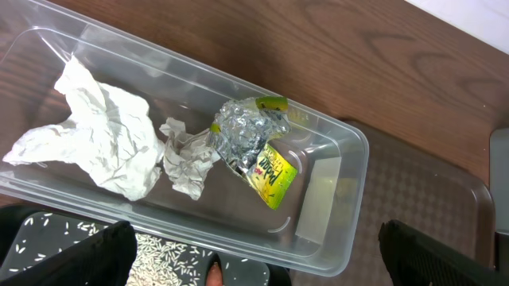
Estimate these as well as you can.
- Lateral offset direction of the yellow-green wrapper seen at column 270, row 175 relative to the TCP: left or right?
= right
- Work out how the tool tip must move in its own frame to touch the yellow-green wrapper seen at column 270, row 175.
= Right 0.7 in, down 3.6 in, forward 7.1 in.
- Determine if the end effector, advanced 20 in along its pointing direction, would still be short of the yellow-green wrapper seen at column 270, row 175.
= No.
